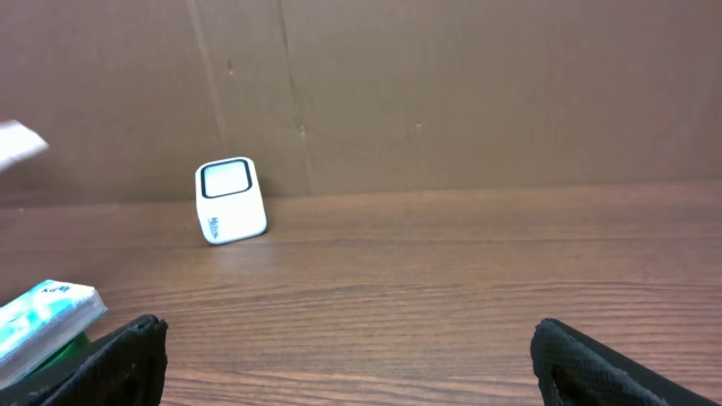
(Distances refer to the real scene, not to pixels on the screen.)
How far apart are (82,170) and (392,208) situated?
612 millimetres

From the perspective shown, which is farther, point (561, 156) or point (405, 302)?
point (561, 156)

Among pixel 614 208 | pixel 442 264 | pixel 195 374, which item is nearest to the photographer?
pixel 195 374

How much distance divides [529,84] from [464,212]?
0.693 ft

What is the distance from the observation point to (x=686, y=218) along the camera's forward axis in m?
0.465

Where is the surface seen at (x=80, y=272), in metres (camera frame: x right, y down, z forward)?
(-0.379, 0.097, 0.495)

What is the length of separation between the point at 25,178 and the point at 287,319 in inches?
28.63

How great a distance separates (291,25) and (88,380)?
56.3 centimetres

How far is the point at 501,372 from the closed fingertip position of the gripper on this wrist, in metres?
0.249

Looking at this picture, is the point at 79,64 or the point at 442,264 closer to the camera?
the point at 442,264

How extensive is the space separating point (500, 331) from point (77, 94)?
2.498 feet

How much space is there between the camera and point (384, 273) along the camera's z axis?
0.426m

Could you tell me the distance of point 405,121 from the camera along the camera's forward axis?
582mm

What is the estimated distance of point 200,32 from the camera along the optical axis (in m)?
0.564

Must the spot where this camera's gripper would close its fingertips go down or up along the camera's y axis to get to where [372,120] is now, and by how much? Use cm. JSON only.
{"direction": "up", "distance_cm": 16.6}

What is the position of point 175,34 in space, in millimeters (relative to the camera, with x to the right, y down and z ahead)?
(-287, -263, 570)

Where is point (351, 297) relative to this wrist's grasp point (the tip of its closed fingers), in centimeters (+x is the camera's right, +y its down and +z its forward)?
(-0.7, 6.8, 29.9)

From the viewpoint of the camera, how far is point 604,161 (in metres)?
0.567

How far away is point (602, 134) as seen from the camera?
0.550m

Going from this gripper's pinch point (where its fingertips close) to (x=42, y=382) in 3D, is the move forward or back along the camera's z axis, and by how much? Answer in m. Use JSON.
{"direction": "back", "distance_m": 0.036}

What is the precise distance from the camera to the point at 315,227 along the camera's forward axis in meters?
0.545

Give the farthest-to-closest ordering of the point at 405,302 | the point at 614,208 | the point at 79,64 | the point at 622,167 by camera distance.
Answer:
the point at 79,64
the point at 622,167
the point at 614,208
the point at 405,302

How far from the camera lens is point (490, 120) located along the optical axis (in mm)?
563

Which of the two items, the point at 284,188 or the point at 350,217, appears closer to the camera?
the point at 350,217

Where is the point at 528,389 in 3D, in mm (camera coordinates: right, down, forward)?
(130, 143, 275)

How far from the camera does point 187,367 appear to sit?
0.328 metres

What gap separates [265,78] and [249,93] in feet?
0.123
